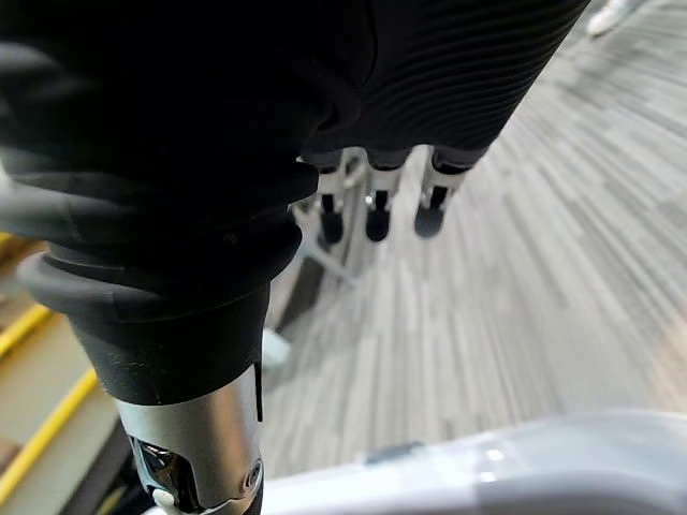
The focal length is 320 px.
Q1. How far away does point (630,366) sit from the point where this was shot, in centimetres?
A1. 50.5 centimetres or so.

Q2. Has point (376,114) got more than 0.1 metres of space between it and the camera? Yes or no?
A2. no

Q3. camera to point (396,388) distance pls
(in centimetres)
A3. About 82.5 centimetres.

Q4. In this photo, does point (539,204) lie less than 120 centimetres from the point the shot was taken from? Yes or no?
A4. yes

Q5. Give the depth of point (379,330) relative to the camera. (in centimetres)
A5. Maybe 101.0 centimetres.

